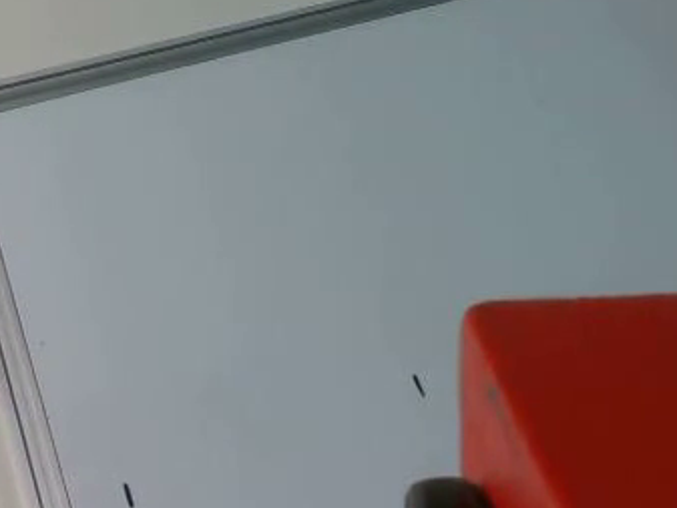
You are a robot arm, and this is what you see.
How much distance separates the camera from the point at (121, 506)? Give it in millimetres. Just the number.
467
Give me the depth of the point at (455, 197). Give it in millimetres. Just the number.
551
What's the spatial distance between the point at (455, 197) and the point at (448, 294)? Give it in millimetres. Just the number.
50
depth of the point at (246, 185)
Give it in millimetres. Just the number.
545
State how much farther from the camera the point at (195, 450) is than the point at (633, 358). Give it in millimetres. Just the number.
369
